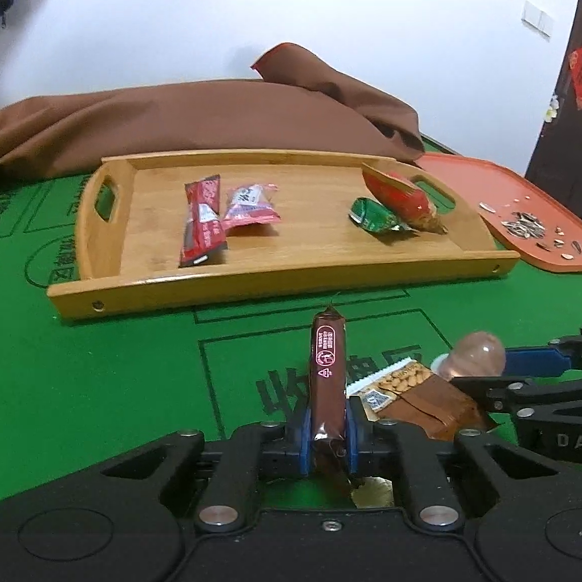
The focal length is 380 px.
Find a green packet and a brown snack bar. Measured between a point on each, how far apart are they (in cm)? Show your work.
Green packet: pixel (368, 215), depth ≈ 32.2 cm
Brown snack bar: pixel (326, 369), depth ≈ 15.1 cm
Difference across the image ≈ 11.5 cm
Depth difference = 32.2 - 15.1 = 17.1 cm
Total distance = √(difference across the image² + depth difference²) = √(11.5² + 17.1²) = 20.6 cm
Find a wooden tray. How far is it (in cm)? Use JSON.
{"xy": [127, 256], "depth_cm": 24.2}
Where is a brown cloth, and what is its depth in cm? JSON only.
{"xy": [306, 105], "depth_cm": 52.7}
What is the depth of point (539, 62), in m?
1.018
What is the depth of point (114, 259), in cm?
22.9
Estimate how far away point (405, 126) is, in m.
0.573
